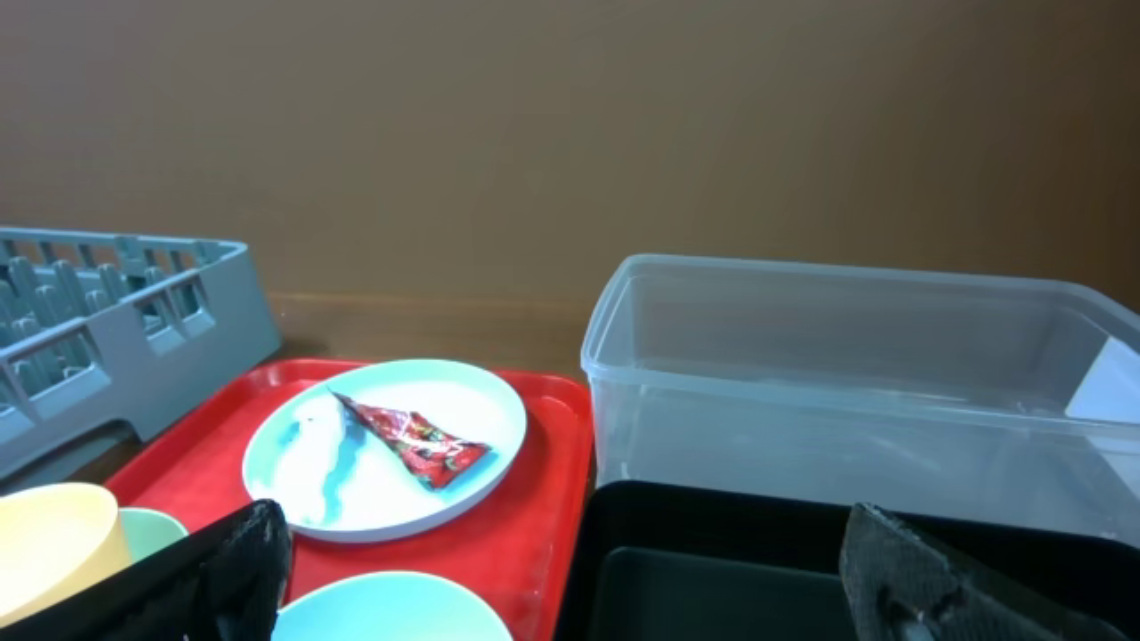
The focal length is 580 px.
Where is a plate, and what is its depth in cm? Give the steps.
Location: (317, 465)
Endpoints: (252, 496), (522, 406)
Span in the image = sqrt((522 - 252)**2 + (496 - 406)**2) = 285 px
Physical span ~ 18.0 cm
Depth = focal length * physical span / span in the image = 580 * 18.0 / 285 = 36.6 cm
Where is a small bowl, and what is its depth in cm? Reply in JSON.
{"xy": [65, 551], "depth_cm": 23.4}
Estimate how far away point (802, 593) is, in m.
0.293
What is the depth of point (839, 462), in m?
0.291
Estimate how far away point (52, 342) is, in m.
0.364
